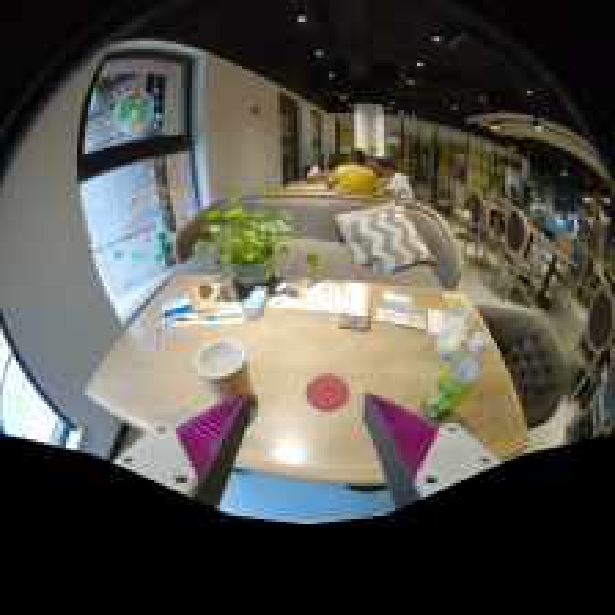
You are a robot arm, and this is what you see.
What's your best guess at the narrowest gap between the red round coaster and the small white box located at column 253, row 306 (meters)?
0.251
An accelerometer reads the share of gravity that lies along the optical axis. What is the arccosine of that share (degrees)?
52
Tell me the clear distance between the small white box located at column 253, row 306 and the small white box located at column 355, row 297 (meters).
0.217
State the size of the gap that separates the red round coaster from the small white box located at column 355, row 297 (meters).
0.165
